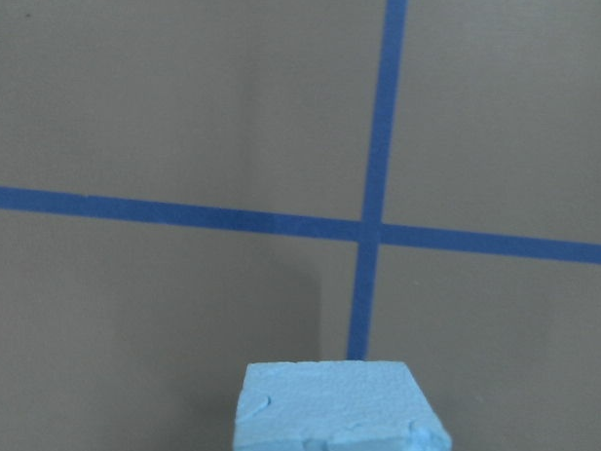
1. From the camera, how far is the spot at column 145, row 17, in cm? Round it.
Close to 23 cm.
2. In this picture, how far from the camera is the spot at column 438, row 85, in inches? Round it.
Its depth is about 9 in.
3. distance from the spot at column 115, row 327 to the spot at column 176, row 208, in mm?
About 68 mm, straight-line.
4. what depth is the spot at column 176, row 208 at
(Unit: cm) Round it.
Estimated at 23 cm.
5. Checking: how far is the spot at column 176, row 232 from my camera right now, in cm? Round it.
Around 23 cm.
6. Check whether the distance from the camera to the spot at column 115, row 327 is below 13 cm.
no
